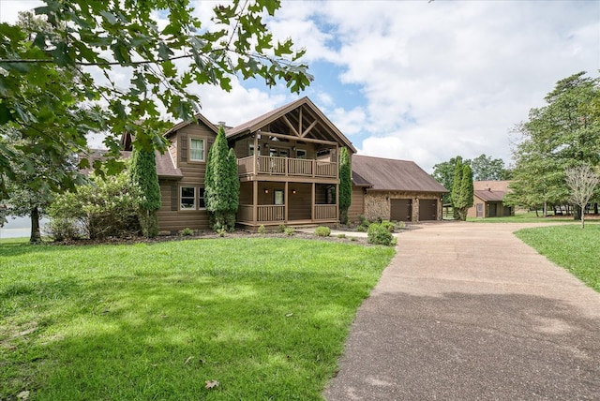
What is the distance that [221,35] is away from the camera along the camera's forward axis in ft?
7.86

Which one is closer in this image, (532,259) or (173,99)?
(173,99)

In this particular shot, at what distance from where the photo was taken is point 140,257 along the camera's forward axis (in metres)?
8.52

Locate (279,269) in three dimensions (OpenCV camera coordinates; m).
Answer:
(-0.47, 1.59, 7.13)

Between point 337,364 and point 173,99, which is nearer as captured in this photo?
point 173,99

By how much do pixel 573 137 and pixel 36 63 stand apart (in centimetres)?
3737

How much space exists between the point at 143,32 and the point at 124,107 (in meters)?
0.64

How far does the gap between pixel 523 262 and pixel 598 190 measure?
2715 centimetres

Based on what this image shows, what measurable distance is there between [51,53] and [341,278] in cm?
575

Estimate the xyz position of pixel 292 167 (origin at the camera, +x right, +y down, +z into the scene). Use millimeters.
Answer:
(-441, -1841, 17078)

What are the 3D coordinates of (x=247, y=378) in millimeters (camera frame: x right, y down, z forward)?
(-487, 1661, 2887)

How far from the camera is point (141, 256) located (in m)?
8.66

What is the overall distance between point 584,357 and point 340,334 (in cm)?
262

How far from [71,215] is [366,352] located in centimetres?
1326

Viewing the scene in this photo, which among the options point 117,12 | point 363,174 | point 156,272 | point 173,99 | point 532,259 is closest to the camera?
point 117,12

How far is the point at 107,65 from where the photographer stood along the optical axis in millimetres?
2258

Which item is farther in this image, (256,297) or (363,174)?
(363,174)

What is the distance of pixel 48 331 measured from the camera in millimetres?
3902

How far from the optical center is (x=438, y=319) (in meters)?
4.38

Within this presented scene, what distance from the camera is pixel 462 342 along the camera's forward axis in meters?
3.70

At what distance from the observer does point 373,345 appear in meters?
3.62

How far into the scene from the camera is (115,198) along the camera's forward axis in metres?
12.4

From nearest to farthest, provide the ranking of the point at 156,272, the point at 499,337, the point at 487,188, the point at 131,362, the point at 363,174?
the point at 131,362
the point at 499,337
the point at 156,272
the point at 363,174
the point at 487,188
